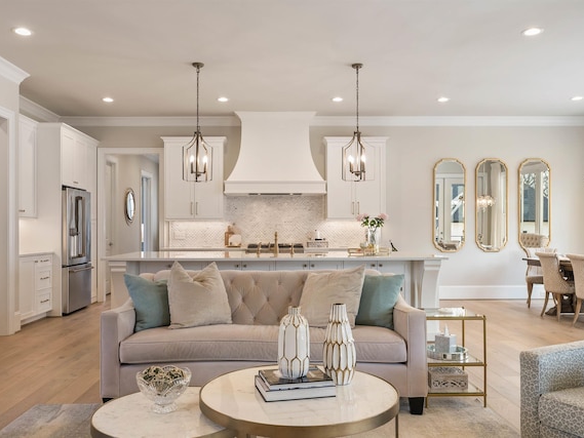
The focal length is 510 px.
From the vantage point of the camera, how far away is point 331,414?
1.87 m

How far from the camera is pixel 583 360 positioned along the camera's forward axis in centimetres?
234

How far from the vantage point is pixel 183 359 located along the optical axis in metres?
3.04

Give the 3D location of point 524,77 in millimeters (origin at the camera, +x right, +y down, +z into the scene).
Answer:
(2631, -1601, 5851)

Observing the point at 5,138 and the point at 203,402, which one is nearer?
the point at 203,402

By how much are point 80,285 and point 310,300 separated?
454cm

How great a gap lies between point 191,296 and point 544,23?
11.8 feet

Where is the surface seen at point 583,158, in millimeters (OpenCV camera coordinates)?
(4509, -937, 8040)

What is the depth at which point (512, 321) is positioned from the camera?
19.9 ft

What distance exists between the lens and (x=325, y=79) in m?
5.84

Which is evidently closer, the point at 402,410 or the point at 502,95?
the point at 402,410

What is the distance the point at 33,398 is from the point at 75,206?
152 inches

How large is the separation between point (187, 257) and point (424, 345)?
252cm

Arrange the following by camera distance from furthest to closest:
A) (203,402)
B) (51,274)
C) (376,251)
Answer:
(51,274) → (376,251) → (203,402)

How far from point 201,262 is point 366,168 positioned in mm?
3585

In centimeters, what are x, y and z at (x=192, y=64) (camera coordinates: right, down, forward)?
(-102, -159, 523)

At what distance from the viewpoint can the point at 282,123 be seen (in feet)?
24.5

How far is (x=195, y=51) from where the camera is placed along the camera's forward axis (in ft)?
16.0

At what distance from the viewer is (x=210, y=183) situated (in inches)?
298

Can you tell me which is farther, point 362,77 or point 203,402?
point 362,77

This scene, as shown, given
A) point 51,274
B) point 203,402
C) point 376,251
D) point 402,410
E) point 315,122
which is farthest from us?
point 315,122

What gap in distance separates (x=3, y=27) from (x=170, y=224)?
397 centimetres

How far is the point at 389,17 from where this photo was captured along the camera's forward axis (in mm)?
4148
